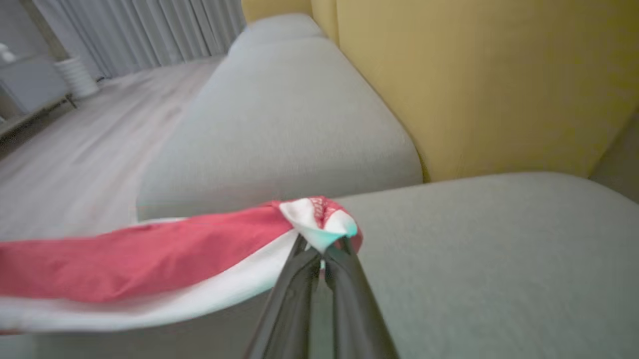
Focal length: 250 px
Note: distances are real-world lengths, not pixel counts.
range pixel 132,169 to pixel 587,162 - 160.2 cm
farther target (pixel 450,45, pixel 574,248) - pixel 450,45
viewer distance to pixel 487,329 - 17.6 cm
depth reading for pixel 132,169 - 119.8 cm
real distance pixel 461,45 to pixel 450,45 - 2.4 cm
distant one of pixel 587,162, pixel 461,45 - pixel 587,162
